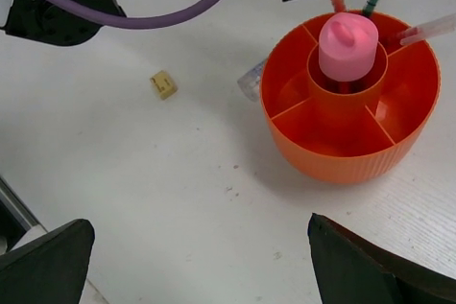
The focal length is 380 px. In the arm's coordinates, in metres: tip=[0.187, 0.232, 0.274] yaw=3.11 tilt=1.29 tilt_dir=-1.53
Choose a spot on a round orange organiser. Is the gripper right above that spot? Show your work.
Round orange organiser: at (338, 137)
Where the gripper would land: (275, 292)
Offset right in the image ≈ 0.076 m
Offset up in the image ≈ 0.134 m
Image right, in the arm's axes = (cos(yaw), sin(yaw)) = (cos(3.11), sin(3.11)) = (-1.000, 0.032)
Image up, in the arm's axes = (-sin(yaw), cos(yaw)) = (-0.032, -1.000)
Move = offset right * image right + offset up * image up = 0.076 * (-1.000, 0.032) + 0.134 * (-0.032, -1.000) = (-0.080, -0.132) m
Target = tip + move = (0.187, 0.232) + (-0.080, -0.132) = (0.107, 0.100) m
Length of the move = sqrt((-0.080)^2 + (-0.132)^2) = 0.154 m
Lined up (within 0.02 m)? 0.154 >= 0.02, so no
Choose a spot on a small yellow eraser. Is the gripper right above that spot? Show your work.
Small yellow eraser: at (165, 86)
Where the gripper would land: (275, 292)
Offset right in the image ≈ -0.116 m
Offset up in the image ≈ 0.249 m
Image right, in the arm's axes = (cos(yaw), sin(yaw)) = (cos(3.11), sin(3.11)) = (-1.000, 0.032)
Image up, in the arm's axes = (-sin(yaw), cos(yaw)) = (-0.032, -1.000)
Move = offset right * image right + offset up * image up = -0.116 * (-1.000, 0.032) + 0.249 * (-0.032, -1.000) = (0.108, -0.253) m
Target = tip + move = (0.187, 0.232) + (0.108, -0.253) = (0.295, -0.021) m
Length of the move = sqrt(0.108^2 + (-0.253)^2) = 0.275 m
Lined up (within 0.02 m)? 0.275 >= 0.02, so no
